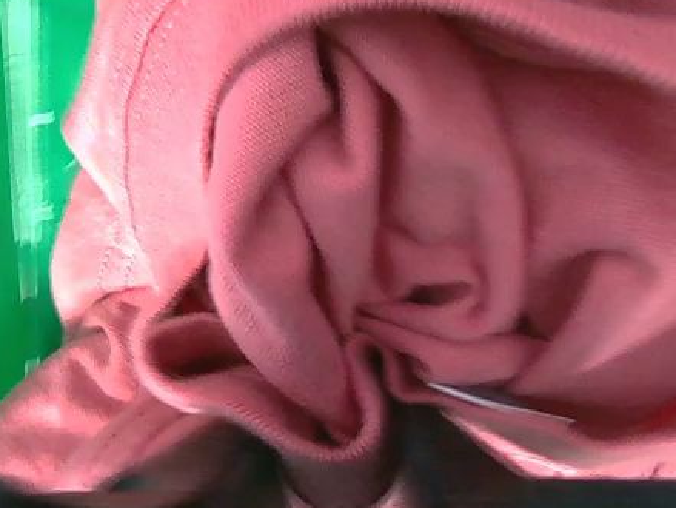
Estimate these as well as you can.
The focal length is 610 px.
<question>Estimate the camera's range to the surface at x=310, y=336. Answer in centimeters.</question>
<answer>It's 10.1 cm away.</answer>
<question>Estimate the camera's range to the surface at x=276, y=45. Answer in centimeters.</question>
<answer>It's 8.9 cm away.</answer>
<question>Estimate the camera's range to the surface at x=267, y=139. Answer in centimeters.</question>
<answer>It's 9.1 cm away.</answer>
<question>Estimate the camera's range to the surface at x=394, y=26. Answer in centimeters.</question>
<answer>It's 9.1 cm away.</answer>
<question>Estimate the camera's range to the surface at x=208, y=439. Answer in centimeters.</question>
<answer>It's 9.2 cm away.</answer>
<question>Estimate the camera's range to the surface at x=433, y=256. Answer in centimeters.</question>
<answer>It's 10.6 cm away.</answer>
